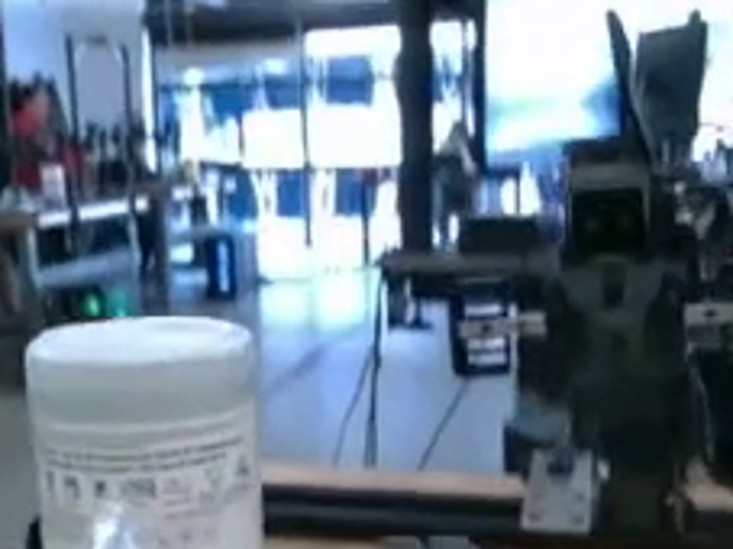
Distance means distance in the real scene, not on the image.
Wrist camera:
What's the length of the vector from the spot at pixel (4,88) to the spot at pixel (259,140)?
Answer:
1264 mm.
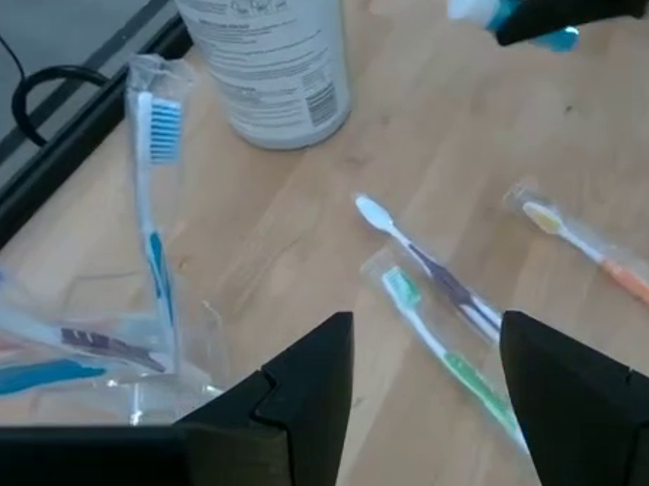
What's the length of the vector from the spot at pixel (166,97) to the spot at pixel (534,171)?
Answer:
265 mm.
